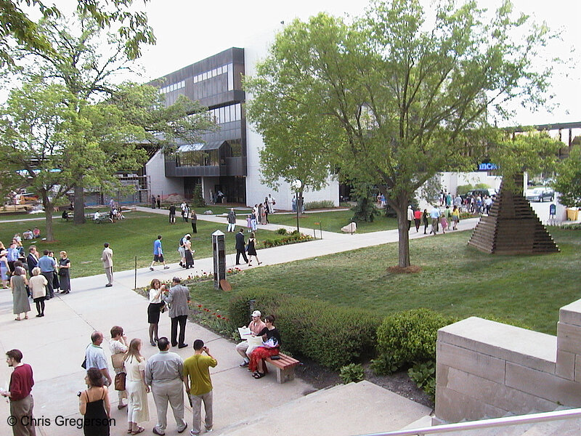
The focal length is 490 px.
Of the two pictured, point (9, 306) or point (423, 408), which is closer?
point (423, 408)

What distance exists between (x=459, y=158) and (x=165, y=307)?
9650 mm

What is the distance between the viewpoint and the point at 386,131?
48.5ft

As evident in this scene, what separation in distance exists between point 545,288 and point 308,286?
21.4 feet

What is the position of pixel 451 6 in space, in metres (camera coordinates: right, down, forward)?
(4.66, -6.13, 14.09)

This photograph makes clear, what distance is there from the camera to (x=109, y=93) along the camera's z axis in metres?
36.6

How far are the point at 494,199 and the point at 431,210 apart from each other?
592 cm

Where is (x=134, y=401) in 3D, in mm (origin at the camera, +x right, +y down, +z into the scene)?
(-2129, 2506, 6645)

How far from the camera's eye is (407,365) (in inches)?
314

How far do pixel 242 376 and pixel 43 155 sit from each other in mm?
23002

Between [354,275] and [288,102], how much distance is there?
243 inches

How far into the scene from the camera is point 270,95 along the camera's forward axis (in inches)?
643

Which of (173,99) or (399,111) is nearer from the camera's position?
(399,111)

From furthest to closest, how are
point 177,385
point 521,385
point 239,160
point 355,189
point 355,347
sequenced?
point 239,160, point 355,189, point 355,347, point 177,385, point 521,385

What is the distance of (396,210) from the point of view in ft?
54.7

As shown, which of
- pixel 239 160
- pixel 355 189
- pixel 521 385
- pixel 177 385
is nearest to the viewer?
pixel 521 385

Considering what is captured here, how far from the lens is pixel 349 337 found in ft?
27.5

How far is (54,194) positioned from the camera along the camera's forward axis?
29156 mm

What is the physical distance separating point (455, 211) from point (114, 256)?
60.8 feet

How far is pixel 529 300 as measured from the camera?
459 inches

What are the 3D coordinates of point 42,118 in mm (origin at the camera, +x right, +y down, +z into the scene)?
(-13311, -5359, 26094)

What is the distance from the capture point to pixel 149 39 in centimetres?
871

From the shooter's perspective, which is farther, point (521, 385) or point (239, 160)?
point (239, 160)
